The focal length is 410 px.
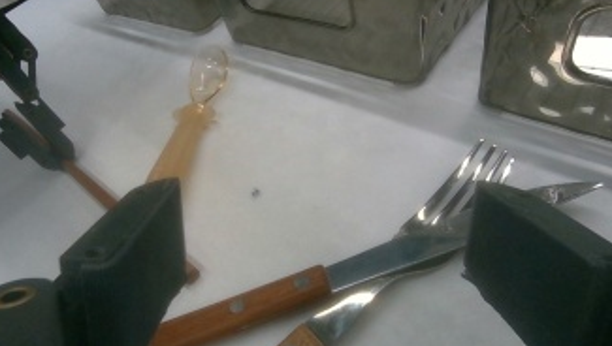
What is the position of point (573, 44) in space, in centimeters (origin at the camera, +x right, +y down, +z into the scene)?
(10.0, -4.9, 15.8)

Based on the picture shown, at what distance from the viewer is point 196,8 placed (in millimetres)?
303

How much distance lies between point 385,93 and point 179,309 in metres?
0.154

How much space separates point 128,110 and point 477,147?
0.222 meters

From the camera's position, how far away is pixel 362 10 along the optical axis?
8.06 inches

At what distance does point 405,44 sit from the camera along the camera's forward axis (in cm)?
20.7

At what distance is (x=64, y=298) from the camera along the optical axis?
0.207 ft

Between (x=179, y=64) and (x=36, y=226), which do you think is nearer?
(x=36, y=226)

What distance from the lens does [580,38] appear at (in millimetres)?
159

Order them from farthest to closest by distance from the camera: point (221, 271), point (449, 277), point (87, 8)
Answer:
1. point (87, 8)
2. point (221, 271)
3. point (449, 277)

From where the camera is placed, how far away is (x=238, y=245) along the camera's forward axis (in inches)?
7.47

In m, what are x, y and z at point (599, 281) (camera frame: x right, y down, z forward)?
(0.044, 0.016, 0.063)

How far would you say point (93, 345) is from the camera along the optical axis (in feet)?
0.212

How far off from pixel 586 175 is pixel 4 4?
275mm

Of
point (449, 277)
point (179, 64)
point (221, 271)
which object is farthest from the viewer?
point (179, 64)

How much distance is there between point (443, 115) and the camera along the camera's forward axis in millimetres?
211

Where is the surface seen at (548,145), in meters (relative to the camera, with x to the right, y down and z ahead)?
(0.108, -0.012, 0.186)

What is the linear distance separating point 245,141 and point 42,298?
17.6 centimetres

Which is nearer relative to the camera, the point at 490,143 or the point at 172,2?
the point at 490,143

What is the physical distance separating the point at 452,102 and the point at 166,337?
0.573 feet

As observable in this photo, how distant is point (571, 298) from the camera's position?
0.220 ft

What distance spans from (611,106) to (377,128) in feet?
0.319

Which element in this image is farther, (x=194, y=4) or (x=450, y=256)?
(x=194, y=4)
